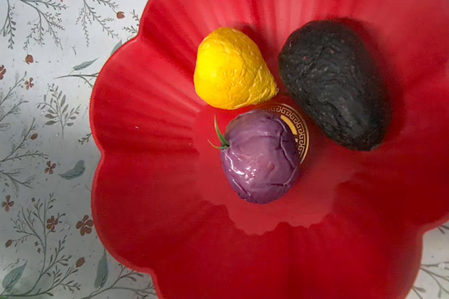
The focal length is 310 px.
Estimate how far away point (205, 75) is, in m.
0.212
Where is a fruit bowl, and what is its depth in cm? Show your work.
Position in the image: (308, 260)
Endpoints: (133, 38), (423, 232)
Apparent size = sqrt((423 - 133)^2 + (232 - 38)^2) = 349 px
True size: about 22.8 cm
Depth = focal length * true size / apparent size = 310 * 22.8 / 349 = 20.3 cm
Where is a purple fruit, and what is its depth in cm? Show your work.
Position in the image: (259, 147)
Endpoints: (223, 167), (297, 146)
Apparent size = sqrt((297 - 223)^2 + (167 - 146)^2) = 77 px
True size: about 4.8 cm
Depth = focal length * true size / apparent size = 310 * 4.8 / 77 = 19.3 cm
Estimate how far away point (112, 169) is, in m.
0.225
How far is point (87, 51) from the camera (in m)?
0.307
